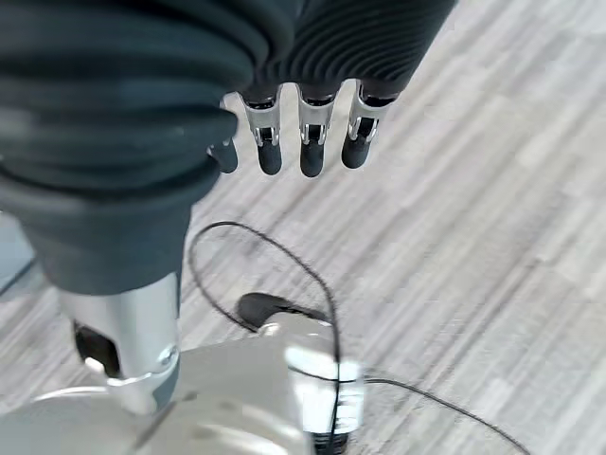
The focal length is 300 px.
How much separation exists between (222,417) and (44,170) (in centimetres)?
14.2

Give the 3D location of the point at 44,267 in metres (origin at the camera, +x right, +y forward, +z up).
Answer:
(-0.049, 0.060, -0.005)

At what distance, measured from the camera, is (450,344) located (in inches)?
22.74

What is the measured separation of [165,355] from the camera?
82 millimetres

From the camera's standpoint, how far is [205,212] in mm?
682

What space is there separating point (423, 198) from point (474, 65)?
1.044 ft

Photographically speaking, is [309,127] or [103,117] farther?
[309,127]

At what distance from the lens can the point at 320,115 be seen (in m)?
0.158

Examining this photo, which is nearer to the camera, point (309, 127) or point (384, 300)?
point (309, 127)

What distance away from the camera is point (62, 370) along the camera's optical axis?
0.641 metres

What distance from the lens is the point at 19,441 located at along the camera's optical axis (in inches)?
4.45

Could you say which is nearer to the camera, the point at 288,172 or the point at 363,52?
the point at 363,52

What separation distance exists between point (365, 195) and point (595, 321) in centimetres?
48.8

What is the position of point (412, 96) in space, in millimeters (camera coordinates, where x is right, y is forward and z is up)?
(272, 659, 321)

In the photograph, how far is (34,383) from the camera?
2.121ft

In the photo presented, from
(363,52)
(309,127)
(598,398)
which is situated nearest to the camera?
(363,52)

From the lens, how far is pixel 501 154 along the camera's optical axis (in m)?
0.616

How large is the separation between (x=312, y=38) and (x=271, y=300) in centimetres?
54.9

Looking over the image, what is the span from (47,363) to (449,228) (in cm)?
89.8

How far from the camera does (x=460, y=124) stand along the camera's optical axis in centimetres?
63.5

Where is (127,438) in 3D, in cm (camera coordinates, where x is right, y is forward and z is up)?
(-6.6, 12.3, -8.0)

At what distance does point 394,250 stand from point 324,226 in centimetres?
15.2

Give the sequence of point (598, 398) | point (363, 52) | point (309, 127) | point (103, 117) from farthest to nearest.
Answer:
point (598, 398), point (309, 127), point (363, 52), point (103, 117)
